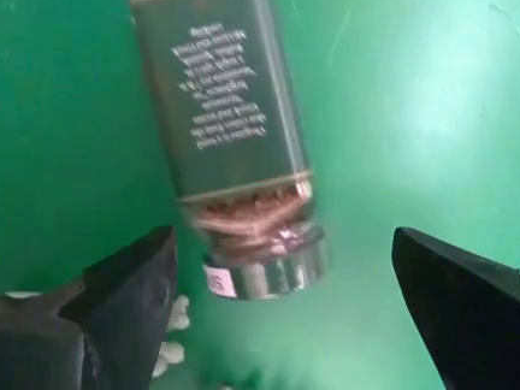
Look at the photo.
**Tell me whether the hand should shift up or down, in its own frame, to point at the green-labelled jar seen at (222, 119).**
Up.

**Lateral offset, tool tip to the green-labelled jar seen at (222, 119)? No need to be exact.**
19 mm to the left.

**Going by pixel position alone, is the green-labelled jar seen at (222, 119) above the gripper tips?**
Yes.

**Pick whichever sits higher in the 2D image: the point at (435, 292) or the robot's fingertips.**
The robot's fingertips.

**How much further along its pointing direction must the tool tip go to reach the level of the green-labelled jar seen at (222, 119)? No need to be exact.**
16 mm.

